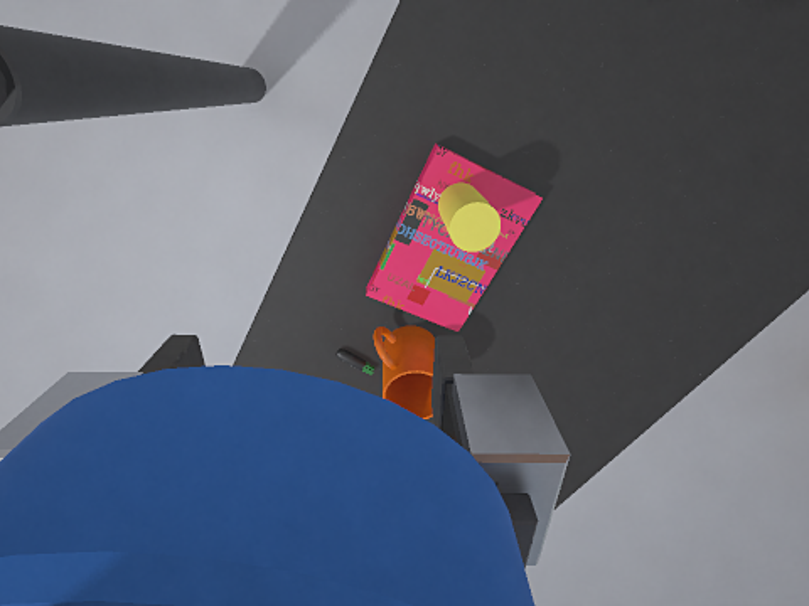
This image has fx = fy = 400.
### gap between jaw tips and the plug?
Around 16.7 inches to the plug.

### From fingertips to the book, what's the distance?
About 13.8 inches.

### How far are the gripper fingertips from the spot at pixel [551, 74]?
The gap is 16.1 inches.

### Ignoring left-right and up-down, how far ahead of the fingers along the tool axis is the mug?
Close to 11.2 inches.

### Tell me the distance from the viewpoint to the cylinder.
Around 13.7 inches.

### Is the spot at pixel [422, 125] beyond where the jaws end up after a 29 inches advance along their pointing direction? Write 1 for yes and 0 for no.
0

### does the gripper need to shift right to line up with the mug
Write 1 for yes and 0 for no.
1

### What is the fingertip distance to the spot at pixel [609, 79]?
17.2 inches away.

